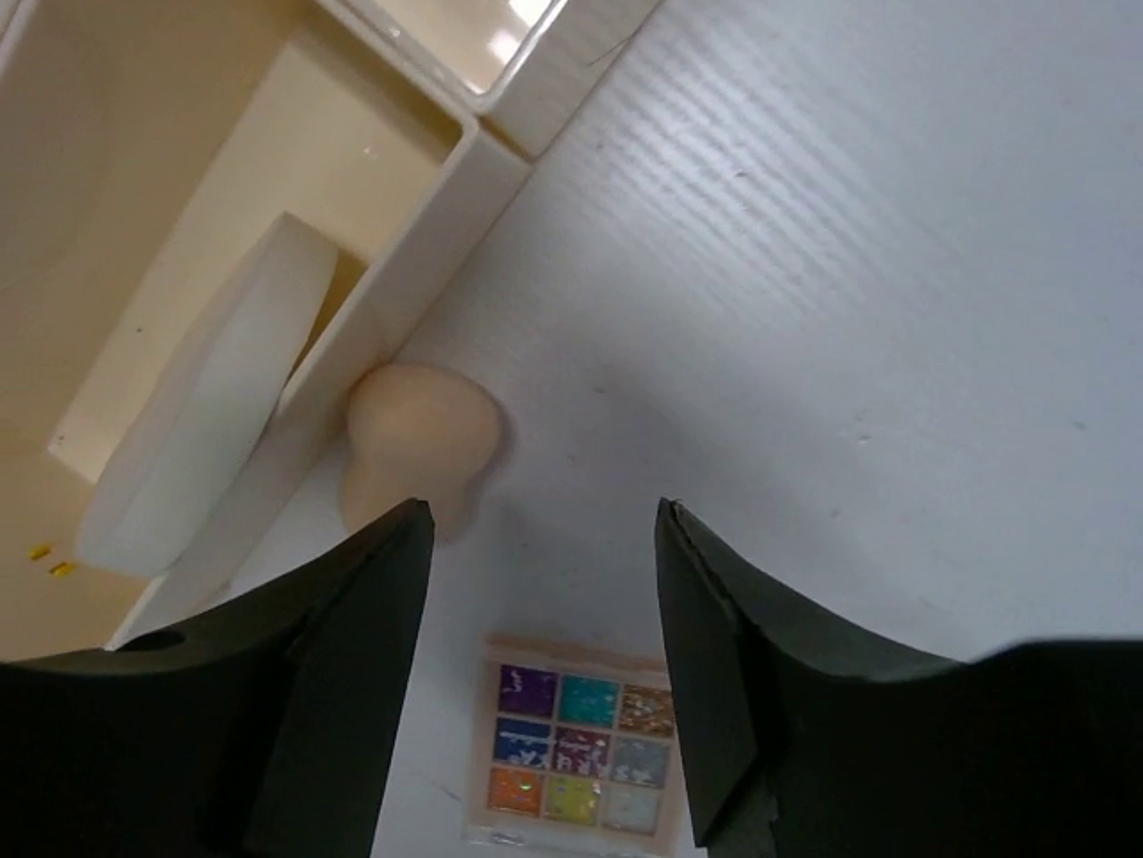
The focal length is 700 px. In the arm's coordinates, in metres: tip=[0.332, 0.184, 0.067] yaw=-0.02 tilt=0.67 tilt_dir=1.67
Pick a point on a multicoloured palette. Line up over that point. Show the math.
Multicoloured palette: at (581, 755)
Going straight down, the gripper lands at: (568, 454)
Gap right in the picture ≈ 0.006 m
Gap up in the picture ≈ -0.099 m
Picture right, in the arm's axes = (cos(yaw), sin(yaw)) = (cos(-0.02), sin(-0.02)) = (1.000, -0.020)
Picture up, in the arm's axes = (-sin(yaw), cos(yaw)) = (0.020, 1.000)
Move = gap right × picture right + gap up × picture up = 0.006 × (1.000, -0.020) + (-0.099) × (0.020, 1.000) = (0.004, -0.099) m
New position = tip + move = (0.332, 0.184) + (0.004, -0.099) = (0.336, 0.085) m
Length of the move = √(0.004² + (-0.099)²) = 0.099 m
Lined up to begin with (within 0.02 m)? 0.099 ≥ 0.02, so no
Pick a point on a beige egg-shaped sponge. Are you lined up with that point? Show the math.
Beige egg-shaped sponge: at (422, 420)
Going straight down, the gripper lands at: (568, 454)
Gap right in the picture ≈ -0.032 m
Gap up in the picture ≈ 0.016 m
Picture right, in the arm's axes = (cos(yaw), sin(yaw)) = (cos(-0.02), sin(-0.02)) = (1.000, -0.020)
Picture up, in the arm's axes = (-sin(yaw), cos(yaw)) = (0.020, 1.000)
Move = gap right × picture right + gap up × picture up = -0.032 × (1.000, -0.020) + 0.016 × (0.020, 1.000) = (-0.032, 0.017) m
New position = tip + move = (0.332, 0.184) + (-0.032, 0.017) = (0.300, 0.201) m
Length of the move = √((-0.032)² + 0.017²) = 0.036 m
Lined up (within 0.02 m)? 0.036 ≥ 0.02, so no
